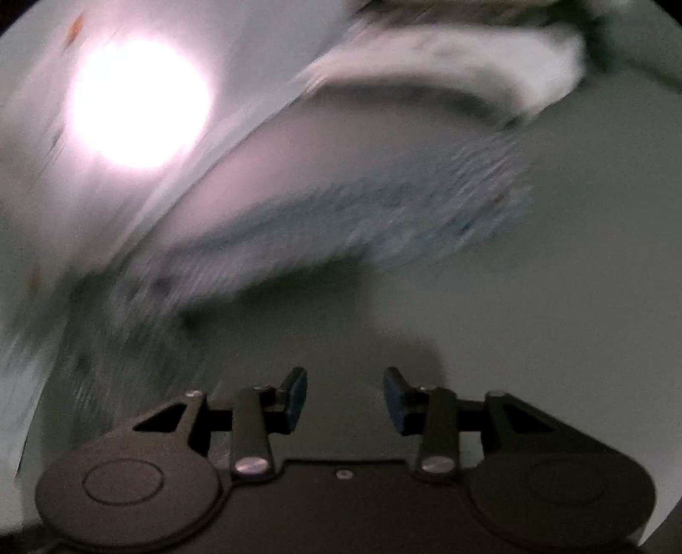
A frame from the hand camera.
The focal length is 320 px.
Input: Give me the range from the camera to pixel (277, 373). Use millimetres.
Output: It's about 263 millimetres away.
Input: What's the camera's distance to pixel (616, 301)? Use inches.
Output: Maybe 6.4 inches.
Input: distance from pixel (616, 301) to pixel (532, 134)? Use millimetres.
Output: Close to 210 millimetres.
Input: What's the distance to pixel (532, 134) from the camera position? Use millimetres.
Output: It's roughly 269 millimetres from the lens.
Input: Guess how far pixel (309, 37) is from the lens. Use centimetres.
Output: That's 50.1 centimetres.
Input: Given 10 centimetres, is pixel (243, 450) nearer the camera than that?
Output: yes
